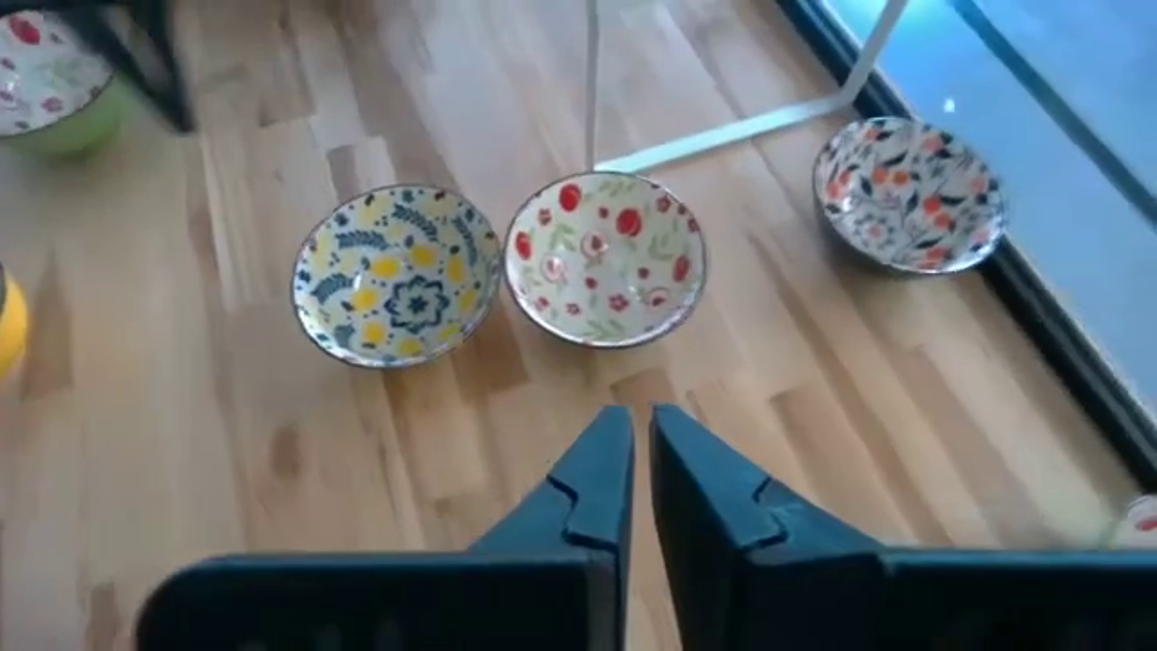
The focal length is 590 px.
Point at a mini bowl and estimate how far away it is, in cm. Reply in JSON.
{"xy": [910, 199], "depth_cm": 41.6}
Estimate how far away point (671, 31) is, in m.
0.508
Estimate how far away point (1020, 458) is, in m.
0.359
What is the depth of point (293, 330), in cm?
38.3
